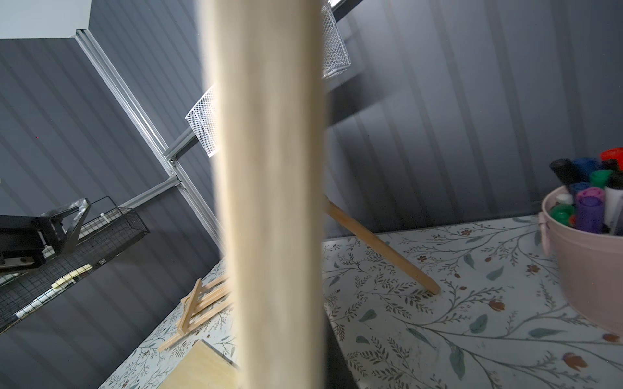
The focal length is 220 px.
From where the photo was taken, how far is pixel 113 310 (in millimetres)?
698

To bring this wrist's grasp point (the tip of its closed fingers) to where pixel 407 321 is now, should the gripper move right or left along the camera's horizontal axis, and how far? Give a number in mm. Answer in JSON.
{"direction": "right", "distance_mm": 156}

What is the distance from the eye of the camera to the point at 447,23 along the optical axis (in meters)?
0.319

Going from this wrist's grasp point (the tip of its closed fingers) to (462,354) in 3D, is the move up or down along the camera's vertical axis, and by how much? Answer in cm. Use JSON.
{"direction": "down", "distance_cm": 13.0}

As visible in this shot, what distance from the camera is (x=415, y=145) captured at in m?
0.419

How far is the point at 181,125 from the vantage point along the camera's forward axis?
0.756 m

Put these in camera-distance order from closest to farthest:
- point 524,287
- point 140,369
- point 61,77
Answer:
point 140,369 → point 524,287 → point 61,77

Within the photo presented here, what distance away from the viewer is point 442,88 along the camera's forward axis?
1.173 ft

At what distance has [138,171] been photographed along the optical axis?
82.2 centimetres

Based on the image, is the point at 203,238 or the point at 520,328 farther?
the point at 203,238

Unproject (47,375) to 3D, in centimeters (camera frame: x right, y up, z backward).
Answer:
(-67.6, -46.1, -57.9)

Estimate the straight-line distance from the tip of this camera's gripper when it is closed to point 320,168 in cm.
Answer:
6.6

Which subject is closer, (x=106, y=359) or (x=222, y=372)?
(x=222, y=372)

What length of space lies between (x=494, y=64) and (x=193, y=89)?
69.2 cm

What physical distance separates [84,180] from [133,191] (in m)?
0.132

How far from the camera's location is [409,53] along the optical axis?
14.05 inches

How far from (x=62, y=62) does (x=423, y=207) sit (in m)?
1.170

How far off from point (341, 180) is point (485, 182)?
0.915ft

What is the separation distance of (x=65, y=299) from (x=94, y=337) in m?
0.137

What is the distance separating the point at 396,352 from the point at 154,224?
86.9cm

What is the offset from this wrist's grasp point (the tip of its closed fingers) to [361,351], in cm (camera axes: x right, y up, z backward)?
(8.8, -17.0, -22.6)

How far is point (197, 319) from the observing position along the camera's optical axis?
9.1cm

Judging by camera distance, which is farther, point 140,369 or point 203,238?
point 203,238

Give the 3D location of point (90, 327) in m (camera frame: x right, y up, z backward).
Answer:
(-0.635, -0.385, -0.653)

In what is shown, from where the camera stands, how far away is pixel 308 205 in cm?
6.1

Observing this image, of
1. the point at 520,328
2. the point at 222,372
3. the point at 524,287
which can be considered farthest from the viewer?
the point at 222,372

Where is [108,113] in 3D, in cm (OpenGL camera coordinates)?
(-69.8, 26.0, -78.7)
